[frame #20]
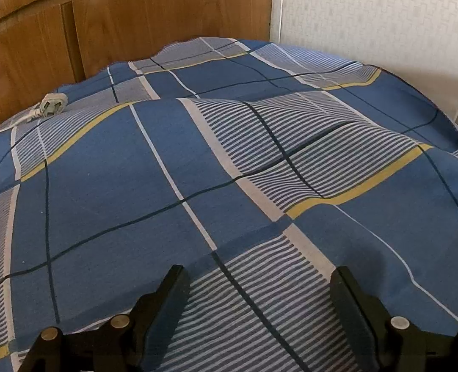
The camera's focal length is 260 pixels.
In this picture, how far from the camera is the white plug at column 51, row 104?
Approximately 25.3 centimetres.
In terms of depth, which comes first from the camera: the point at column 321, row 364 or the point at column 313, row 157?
The point at column 321, row 364.
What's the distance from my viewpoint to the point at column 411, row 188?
Approximately 14.7 centimetres.
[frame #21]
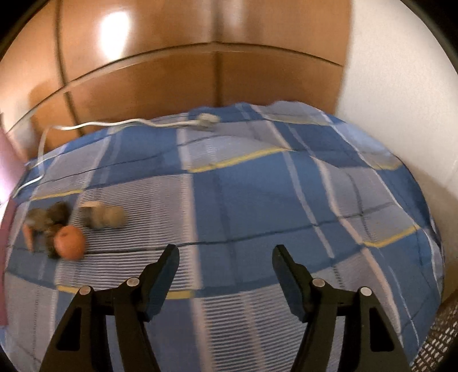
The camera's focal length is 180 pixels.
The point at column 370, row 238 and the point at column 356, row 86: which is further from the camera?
The point at column 356, row 86.
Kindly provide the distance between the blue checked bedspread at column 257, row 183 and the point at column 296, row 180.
Approximately 4.9 centimetres.
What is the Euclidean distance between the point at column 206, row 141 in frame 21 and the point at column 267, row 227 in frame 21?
Approximately 14.5 centimetres.
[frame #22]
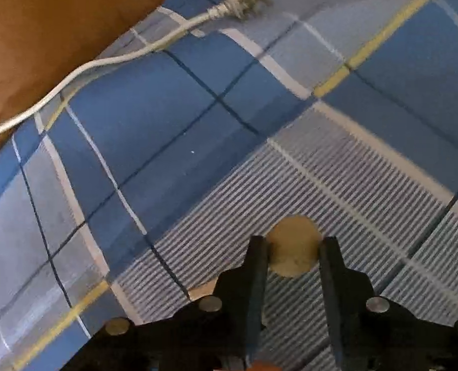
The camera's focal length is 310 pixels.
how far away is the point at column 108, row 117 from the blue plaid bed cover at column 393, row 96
Approximately 20.9 centimetres.
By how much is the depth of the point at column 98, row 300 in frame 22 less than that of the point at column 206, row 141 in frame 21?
6.3 centimetres.
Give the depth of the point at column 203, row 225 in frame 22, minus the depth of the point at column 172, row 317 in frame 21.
6.1 centimetres.
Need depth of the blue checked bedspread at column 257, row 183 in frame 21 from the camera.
Approximately 21.0 centimetres.
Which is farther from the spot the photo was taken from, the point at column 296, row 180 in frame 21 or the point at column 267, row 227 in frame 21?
The point at column 296, row 180 in frame 21.
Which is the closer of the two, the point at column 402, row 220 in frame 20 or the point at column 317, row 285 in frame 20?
The point at column 317, row 285 in frame 20.
